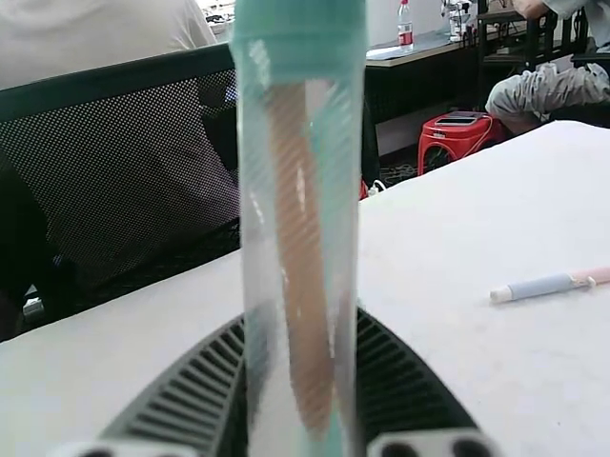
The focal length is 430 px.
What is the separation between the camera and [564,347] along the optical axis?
0.30m

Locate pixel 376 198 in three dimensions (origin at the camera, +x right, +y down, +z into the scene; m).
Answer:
(0.096, -0.041, 0.593)

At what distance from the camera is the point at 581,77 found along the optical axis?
5.453 ft

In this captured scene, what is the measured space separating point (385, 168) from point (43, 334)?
2.26 m

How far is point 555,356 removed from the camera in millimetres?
291

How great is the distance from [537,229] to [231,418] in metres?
0.41

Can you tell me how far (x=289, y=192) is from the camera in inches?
4.87

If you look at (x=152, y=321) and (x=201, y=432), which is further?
(x=152, y=321)

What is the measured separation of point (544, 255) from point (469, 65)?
228.9cm

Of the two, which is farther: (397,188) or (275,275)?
(397,188)

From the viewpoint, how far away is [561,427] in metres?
0.24

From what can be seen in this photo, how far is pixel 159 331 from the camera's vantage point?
0.42m

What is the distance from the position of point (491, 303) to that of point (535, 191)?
0.22 m

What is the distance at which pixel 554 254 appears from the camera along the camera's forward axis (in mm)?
390

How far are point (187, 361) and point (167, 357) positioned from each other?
280 millimetres

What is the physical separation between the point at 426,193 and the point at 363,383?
47.3 cm

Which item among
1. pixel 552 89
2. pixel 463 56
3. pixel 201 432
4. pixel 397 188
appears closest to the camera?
pixel 201 432

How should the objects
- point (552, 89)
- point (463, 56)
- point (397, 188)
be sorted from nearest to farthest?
point (397, 188), point (552, 89), point (463, 56)

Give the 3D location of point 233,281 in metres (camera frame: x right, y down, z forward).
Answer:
(-0.082, 0.059, 0.479)

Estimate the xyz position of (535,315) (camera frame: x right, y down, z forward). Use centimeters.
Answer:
(17.4, 6.6, 32.9)

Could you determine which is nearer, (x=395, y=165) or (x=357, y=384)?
(x=357, y=384)

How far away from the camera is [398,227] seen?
1.656ft

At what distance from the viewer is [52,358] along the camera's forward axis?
0.42 meters
